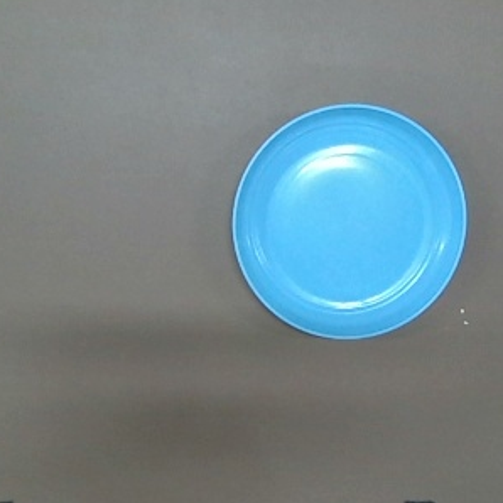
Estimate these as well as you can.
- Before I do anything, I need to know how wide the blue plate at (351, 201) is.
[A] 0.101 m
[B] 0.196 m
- [B]
